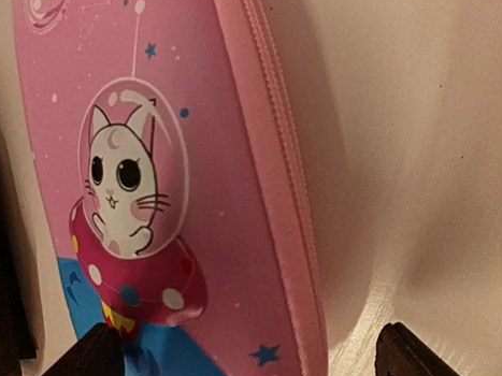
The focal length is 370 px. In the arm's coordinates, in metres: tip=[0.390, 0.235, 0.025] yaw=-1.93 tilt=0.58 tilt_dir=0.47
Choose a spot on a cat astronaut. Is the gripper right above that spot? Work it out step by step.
Cat astronaut: pixel (126, 169)
Where the gripper would land: (265, 343)
Error right in the picture ≈ -0.030 m
Error up in the picture ≈ 0.049 m
Picture right, in the arm's axes = (cos(yaw), sin(yaw)) = (cos(-1.93), sin(-1.93)) = (-0.352, -0.936)
Picture up, in the arm's axes = (-sin(yaw), cos(yaw)) = (0.936, -0.352)
Move = error right * picture right + error up * picture up = -0.030 * (-0.352, -0.936) + 0.049 * (0.936, -0.352) = (0.056, 0.011) m
Goal = tip + move = (0.390, 0.235) + (0.056, 0.011) = (0.446, 0.246) m
Distance to move = sqrt(0.056^2 + 0.011^2) = 0.057 m
Lined up (within 0.02 m)? 0.057 >= 0.02, so no
